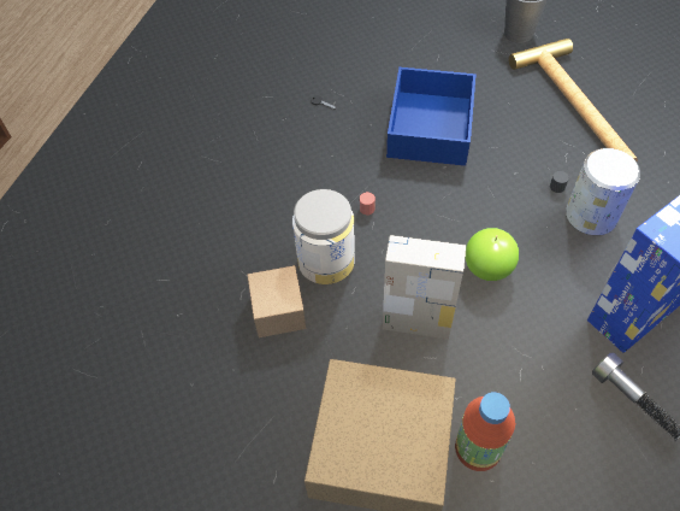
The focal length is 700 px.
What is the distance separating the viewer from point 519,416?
2.805 ft

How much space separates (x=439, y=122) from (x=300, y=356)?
0.465 m

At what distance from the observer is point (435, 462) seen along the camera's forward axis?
0.761 m

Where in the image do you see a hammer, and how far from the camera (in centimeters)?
[569, 88], 113.9 centimeters

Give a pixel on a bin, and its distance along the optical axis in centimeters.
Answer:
(431, 115), 114.2 centimeters

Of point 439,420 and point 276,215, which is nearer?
point 439,420

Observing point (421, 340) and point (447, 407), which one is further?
point (421, 340)

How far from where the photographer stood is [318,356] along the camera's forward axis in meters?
0.908

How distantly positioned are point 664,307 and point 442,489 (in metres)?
0.361

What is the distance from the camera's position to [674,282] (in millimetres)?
765

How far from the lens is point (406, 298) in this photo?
85.0cm

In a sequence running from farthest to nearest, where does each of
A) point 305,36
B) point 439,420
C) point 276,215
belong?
point 305,36 → point 276,215 → point 439,420

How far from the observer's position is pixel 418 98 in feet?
3.823

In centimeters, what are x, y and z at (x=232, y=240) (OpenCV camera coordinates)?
(-15.6, -2.2, 101.5)

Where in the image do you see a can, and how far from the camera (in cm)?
[602, 191], 92.1 cm

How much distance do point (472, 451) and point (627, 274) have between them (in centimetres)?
27.2

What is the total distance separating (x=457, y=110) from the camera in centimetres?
114.7

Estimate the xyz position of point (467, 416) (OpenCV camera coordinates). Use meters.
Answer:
(0.138, 0.174, 0.756)

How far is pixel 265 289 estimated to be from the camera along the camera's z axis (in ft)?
2.971

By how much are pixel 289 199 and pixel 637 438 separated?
57.2 cm

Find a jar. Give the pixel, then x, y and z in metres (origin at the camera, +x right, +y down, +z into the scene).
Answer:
(324, 236), at (-0.020, -0.023, 0.875)
